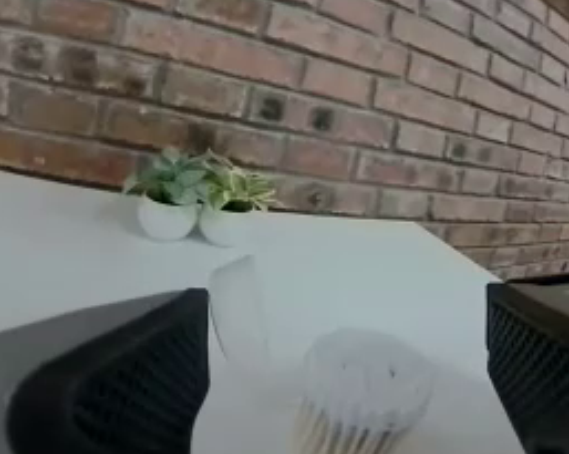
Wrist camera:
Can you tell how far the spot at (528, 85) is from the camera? Close to 552 mm.
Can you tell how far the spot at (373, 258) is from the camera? Close to 421 mm.
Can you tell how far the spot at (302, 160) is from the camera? Close to 482 mm.
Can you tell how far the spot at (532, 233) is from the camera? Close to 735 mm.
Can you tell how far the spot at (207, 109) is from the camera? Close to 418 mm.
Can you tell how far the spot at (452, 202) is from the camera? Close to 602 mm.
